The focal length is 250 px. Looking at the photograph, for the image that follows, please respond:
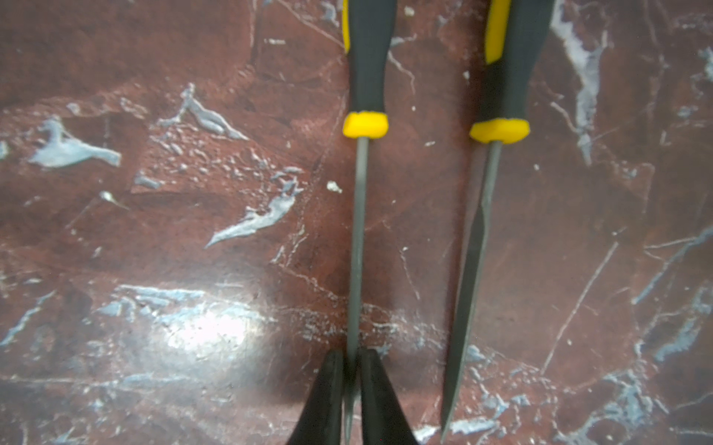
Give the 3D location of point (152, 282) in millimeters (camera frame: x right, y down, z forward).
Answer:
(-70, 21, 88)

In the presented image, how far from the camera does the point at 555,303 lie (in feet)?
0.34

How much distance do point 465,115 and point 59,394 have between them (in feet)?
0.57

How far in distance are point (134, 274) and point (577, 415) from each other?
0.19 m

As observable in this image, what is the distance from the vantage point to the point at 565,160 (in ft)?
0.32

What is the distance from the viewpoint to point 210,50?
0.08 metres

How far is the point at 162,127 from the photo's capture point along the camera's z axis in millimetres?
82

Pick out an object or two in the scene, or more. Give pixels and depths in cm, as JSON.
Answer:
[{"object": "marble table", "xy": [154, 270], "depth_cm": 8.8}]

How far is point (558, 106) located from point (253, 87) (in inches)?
4.36

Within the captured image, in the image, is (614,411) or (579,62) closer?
(579,62)

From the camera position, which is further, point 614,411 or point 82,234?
point 614,411

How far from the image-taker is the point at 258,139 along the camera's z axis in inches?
3.35

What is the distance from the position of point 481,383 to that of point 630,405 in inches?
2.99

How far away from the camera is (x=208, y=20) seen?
7.9cm

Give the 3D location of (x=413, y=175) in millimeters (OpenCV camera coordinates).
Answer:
(23, -15, 92)

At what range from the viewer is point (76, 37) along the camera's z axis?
7.6 cm

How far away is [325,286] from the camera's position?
9.4 centimetres
